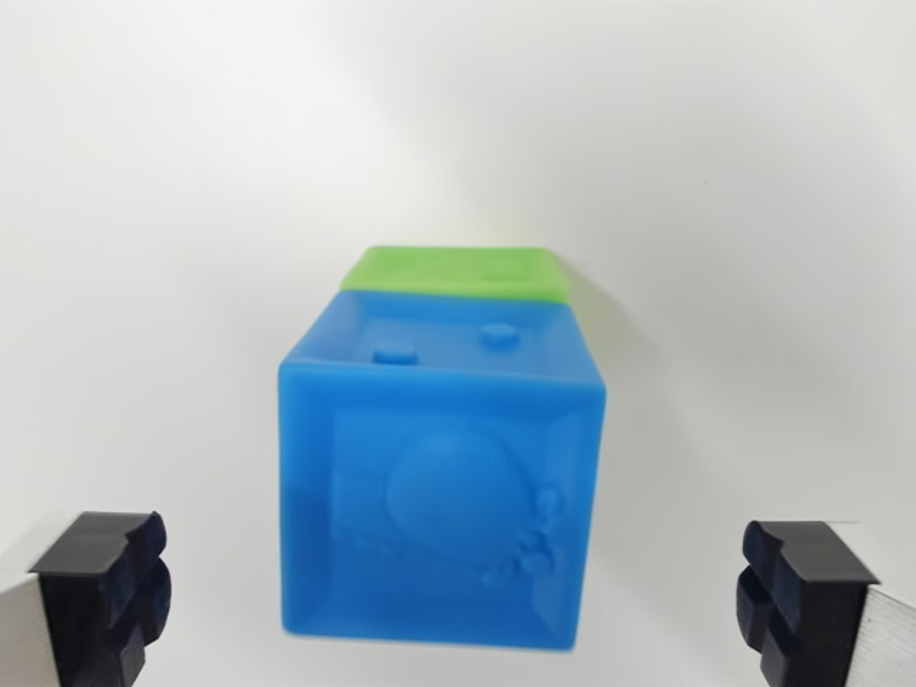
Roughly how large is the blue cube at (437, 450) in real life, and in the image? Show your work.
Real span: about 7.3 cm
Edge pixels: (427, 641), (446, 296)
Span in the image = sqrt((446 - 427)^2 + (641 - 296)^2) = 346 px
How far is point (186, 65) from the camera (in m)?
0.206
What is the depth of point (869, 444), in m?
0.241
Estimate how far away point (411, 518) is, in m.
0.127
